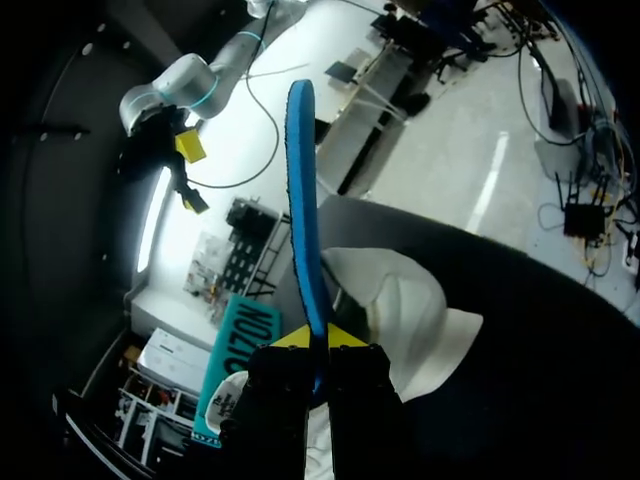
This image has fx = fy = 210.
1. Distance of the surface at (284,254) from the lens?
Around 123.2 inches.
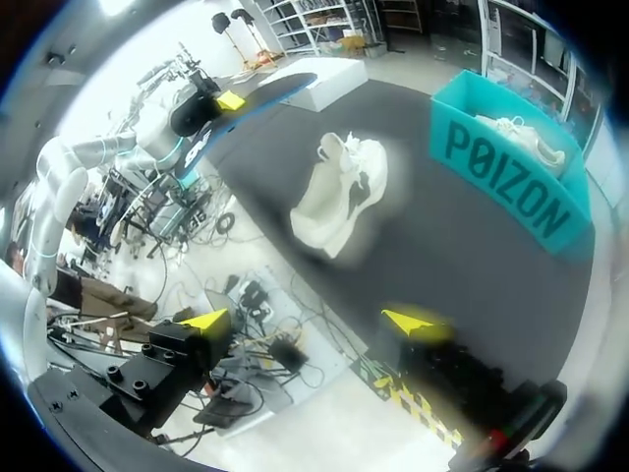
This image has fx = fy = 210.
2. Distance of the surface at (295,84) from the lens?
Around 8.9 inches.
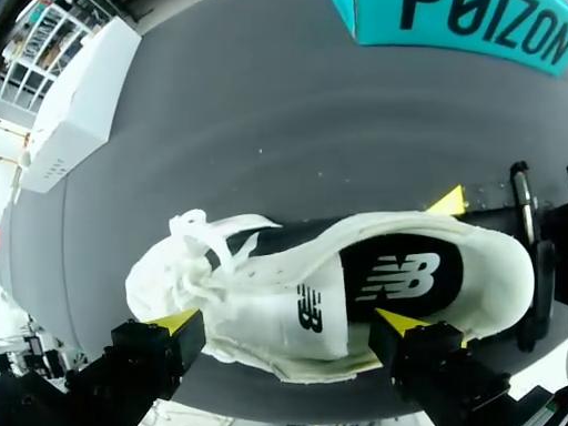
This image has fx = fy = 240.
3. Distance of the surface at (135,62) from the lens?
Around 12.8 inches.
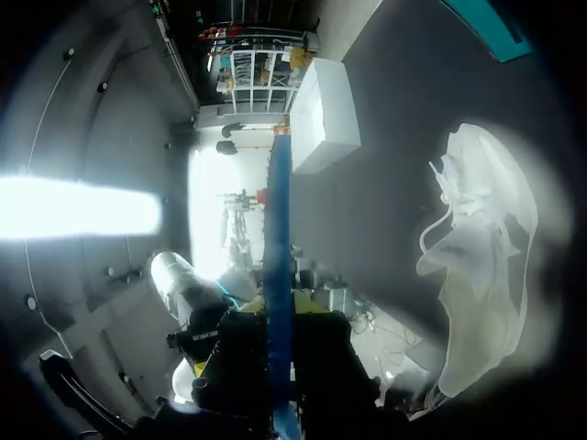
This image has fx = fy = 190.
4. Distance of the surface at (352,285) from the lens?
Around 20.7 inches.
